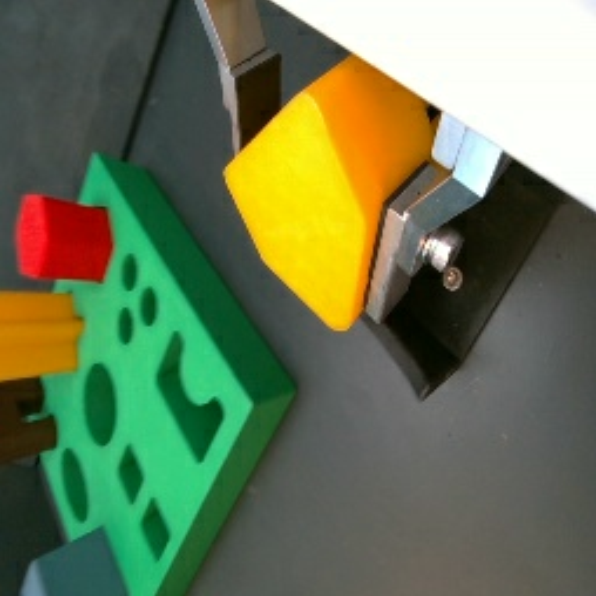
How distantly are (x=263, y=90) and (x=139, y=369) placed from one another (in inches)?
7.58

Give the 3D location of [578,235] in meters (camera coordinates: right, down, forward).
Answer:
(0.132, -0.022, 0.174)

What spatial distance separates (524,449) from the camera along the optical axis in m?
0.185

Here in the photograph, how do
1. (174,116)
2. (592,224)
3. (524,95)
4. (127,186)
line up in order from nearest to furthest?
(524,95) < (592,224) < (127,186) < (174,116)

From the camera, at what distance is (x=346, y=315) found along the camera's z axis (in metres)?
0.139

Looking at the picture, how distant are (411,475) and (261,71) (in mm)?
180

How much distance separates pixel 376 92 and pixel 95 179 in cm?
28.2

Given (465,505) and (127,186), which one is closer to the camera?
(465,505)

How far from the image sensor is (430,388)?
0.141 metres

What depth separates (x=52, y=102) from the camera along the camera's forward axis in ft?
1.104

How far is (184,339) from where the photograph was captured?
247mm

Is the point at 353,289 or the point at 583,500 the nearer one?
the point at 353,289

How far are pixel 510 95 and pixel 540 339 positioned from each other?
0.150 m

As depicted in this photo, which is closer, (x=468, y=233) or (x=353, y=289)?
(x=353, y=289)

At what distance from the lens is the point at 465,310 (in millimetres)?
193

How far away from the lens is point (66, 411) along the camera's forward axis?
335 mm

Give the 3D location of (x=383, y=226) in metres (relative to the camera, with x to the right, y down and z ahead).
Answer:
(0.027, -0.017, 0.117)

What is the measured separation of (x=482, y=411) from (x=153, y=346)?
8.48 inches

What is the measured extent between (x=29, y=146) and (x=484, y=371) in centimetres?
41.2

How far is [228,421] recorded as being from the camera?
22.5 centimetres

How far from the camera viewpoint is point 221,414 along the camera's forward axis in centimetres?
28.2

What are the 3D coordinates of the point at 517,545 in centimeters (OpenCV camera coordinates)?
(11.1, 9.4, 18.6)

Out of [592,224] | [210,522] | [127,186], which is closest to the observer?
[592,224]
